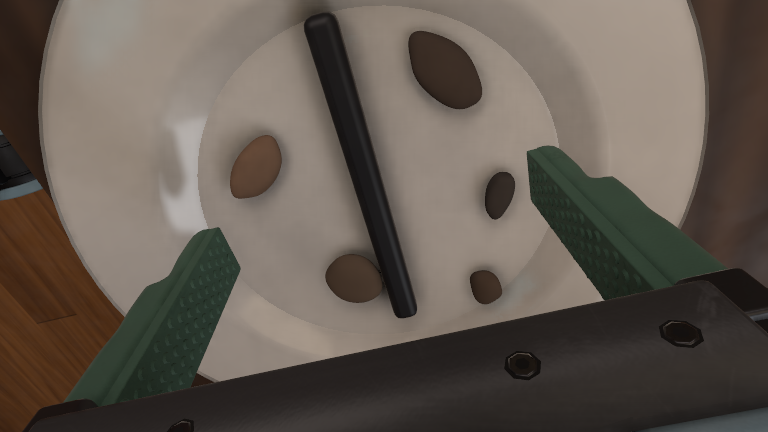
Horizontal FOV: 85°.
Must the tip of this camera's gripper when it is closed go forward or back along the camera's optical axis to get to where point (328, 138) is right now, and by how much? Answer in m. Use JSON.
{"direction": "forward", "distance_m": 0.019}

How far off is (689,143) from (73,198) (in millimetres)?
244

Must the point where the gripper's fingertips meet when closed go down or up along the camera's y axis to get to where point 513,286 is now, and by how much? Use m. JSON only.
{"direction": "down", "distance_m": 0.036}

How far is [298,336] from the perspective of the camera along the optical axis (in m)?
0.217

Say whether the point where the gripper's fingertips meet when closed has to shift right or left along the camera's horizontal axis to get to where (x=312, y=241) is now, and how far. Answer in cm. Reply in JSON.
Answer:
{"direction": "left", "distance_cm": 3.0}

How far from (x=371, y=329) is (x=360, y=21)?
0.149m

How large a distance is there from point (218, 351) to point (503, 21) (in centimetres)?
19.6

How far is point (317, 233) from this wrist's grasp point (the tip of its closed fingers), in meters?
0.050

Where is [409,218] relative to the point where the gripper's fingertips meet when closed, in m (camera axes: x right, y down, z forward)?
(0.015, 0.002, 0.039)

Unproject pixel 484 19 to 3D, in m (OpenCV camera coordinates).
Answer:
(0.036, -0.070, 0.149)

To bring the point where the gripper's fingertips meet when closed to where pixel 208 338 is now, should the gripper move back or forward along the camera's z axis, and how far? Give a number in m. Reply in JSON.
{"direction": "back", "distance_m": 0.023}

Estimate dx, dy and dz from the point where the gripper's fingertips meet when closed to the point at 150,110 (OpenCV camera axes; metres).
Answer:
(-0.082, -0.037, 0.001)

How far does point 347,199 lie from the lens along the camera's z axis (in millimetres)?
186

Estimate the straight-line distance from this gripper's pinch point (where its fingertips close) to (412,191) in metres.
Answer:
0.037

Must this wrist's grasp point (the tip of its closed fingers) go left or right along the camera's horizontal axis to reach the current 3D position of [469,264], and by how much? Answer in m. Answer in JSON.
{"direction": "right", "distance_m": 0.045}

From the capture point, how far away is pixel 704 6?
6.19 inches

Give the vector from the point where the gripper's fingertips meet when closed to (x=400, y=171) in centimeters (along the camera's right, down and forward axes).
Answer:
(1.0, -1.8, 2.7)

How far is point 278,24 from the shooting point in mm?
148

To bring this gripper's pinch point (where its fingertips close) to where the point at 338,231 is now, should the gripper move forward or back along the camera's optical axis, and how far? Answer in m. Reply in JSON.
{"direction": "forward", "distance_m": 0.041}

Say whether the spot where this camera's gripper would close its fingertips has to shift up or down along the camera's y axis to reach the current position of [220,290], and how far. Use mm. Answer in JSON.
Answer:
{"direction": "down", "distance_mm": 26}
